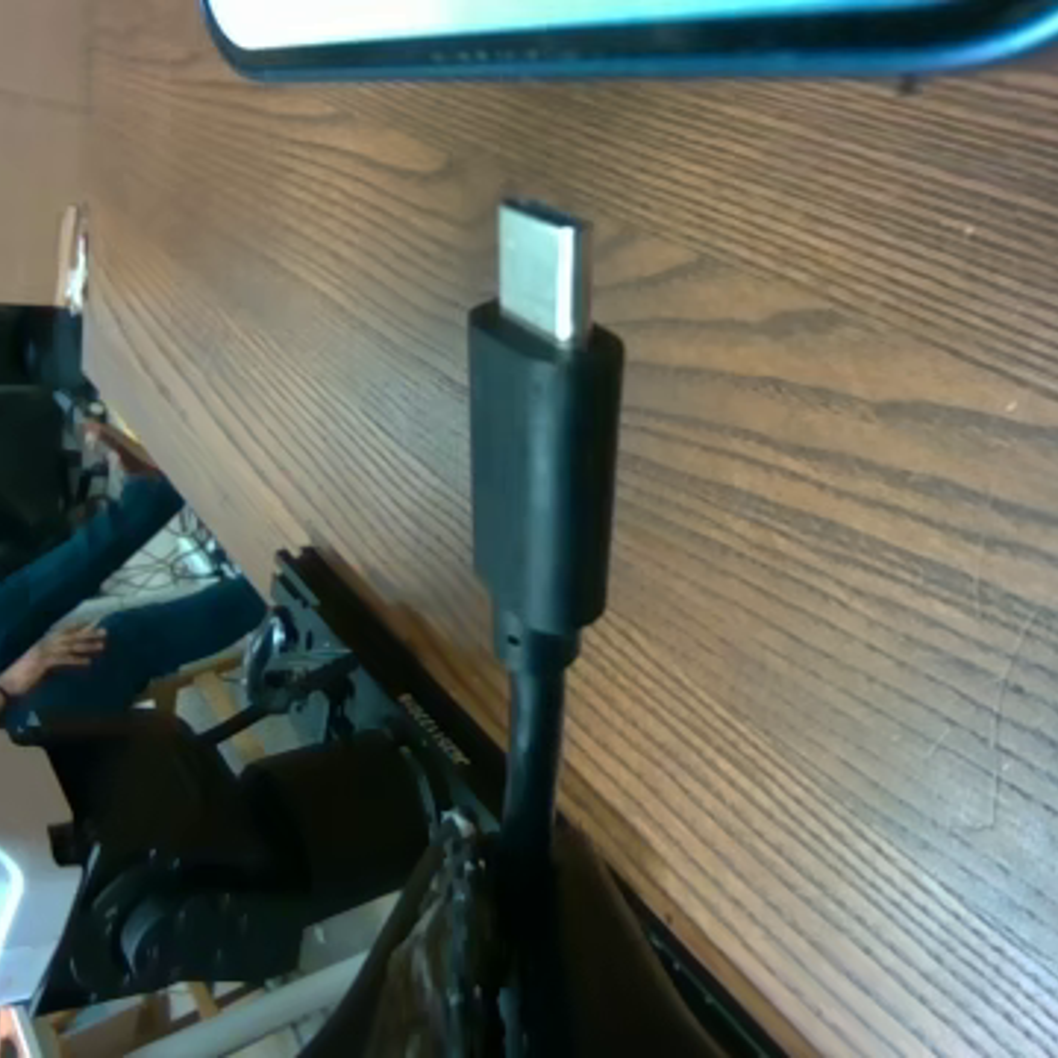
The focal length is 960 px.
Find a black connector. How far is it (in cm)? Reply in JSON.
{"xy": [542, 357], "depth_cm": 7.7}
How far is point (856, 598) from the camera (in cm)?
25.1
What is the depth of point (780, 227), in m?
0.258
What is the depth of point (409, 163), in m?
0.385
